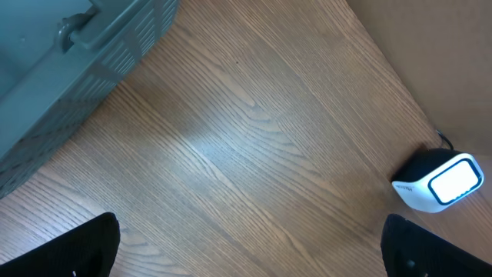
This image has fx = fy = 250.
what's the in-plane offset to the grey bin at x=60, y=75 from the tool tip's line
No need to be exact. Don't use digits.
Left twelve centimetres, then up four centimetres
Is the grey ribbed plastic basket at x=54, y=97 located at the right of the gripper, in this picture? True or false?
False
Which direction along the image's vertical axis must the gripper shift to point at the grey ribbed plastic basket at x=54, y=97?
Up
